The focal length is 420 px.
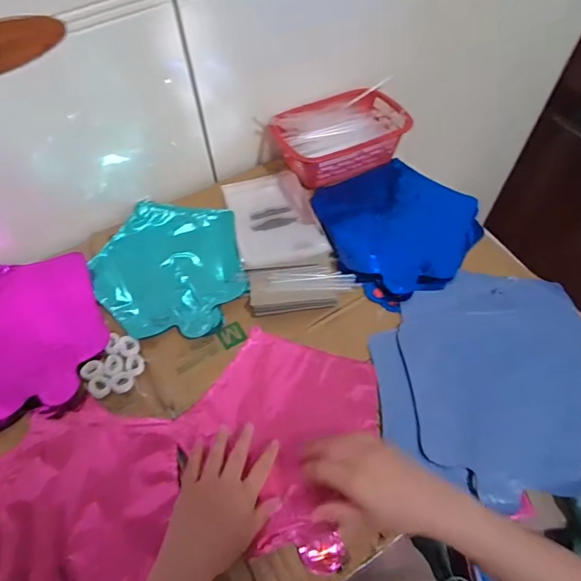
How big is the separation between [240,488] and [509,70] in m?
1.240

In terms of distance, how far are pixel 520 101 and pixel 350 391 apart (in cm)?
106.0

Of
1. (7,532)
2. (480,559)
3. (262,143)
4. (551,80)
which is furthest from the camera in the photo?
(551,80)

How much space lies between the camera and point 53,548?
1.377ft

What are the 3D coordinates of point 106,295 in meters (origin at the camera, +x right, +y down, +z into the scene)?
(-0.254, 0.007, 0.582)

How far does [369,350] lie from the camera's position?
53.2 cm

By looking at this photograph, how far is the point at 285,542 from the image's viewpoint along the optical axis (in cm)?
42.3

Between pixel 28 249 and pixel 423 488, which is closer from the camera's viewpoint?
pixel 423 488

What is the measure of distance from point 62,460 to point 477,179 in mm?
1351

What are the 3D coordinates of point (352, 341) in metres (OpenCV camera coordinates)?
(0.079, 0.065, 0.538)

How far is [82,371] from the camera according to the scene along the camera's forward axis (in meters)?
0.518

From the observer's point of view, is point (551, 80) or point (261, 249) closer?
point (261, 249)

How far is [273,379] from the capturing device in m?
0.513

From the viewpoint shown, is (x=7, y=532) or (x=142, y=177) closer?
(x=7, y=532)

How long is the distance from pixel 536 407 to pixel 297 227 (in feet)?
1.284

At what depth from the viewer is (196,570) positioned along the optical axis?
35.8 centimetres

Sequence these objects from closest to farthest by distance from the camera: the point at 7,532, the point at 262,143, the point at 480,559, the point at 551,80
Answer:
the point at 480,559 → the point at 7,532 → the point at 262,143 → the point at 551,80

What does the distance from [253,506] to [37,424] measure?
273 mm

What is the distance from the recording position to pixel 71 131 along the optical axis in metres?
0.606

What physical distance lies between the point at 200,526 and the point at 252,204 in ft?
1.492

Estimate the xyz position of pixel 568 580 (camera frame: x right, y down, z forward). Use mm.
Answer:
(230, 240, 350)

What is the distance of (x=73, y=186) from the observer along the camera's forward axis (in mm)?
646

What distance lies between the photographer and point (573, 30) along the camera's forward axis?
97.9 cm
